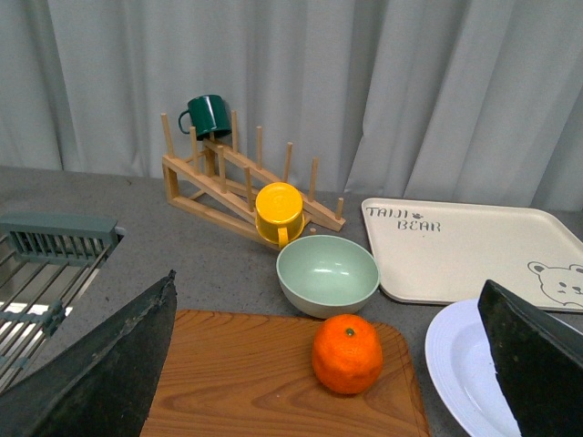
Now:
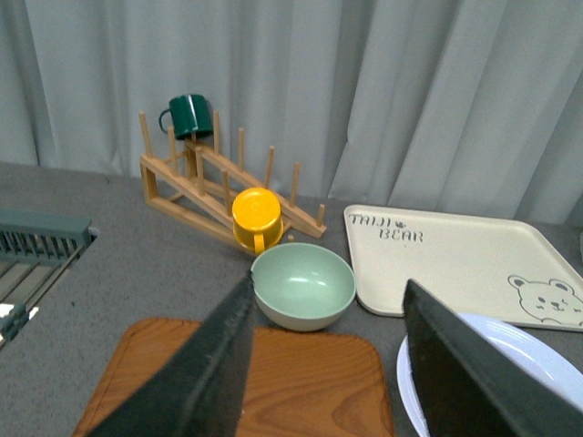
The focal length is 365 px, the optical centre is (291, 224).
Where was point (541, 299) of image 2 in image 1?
[562, 284]
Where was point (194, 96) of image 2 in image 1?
[212, 96]
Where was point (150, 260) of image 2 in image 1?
[177, 256]
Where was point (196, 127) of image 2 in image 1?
[214, 127]
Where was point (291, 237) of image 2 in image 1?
[313, 229]
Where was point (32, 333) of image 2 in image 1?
[71, 327]
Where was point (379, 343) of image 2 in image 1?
[404, 329]
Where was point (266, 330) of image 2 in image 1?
[294, 319]
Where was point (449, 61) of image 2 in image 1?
[462, 52]
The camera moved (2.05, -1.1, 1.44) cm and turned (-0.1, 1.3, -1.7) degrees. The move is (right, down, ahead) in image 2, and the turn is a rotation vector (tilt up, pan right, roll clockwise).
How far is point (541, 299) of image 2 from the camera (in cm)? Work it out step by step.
Match in image 1: (562, 284)
Lens distortion: small
Without the rotation = (562, 284) rotated by (0.1, -1.3, 1.7) degrees = (547, 290)
Parallax in y = 290 - 299 = -9 px, too small to triangulate
Estimated depth: about 56.2 cm
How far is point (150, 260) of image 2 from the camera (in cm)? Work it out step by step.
Match in image 1: (177, 256)
Lens distortion: small
Without the rotation = (177, 256) rotated by (0.1, -1.3, 1.7) degrees = (167, 252)
Parallax in x = 167 - 150 = 17 px
Pixels from centre = 167 - 291 = -124 px
Depth = (focal length * move right - pixels from centre * move ahead) / parallax = (365 * 2.05 - (-124) * 1.44) / 17 = (748.25 - (-178.56)) / 17 = 926.81 / 17 = 54.5 cm
